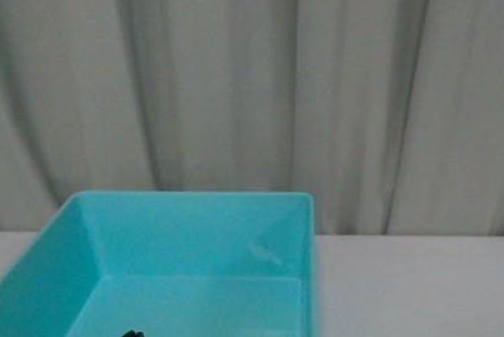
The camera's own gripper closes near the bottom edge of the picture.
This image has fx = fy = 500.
### Do we move right or left to line up with the turquoise bin at pixel (189, 197)?
Left.

### Estimate how much forward motion is left before the fingertips draw even with the turquoise bin at pixel (189, 197). A rough figure will do.
About 38 cm.

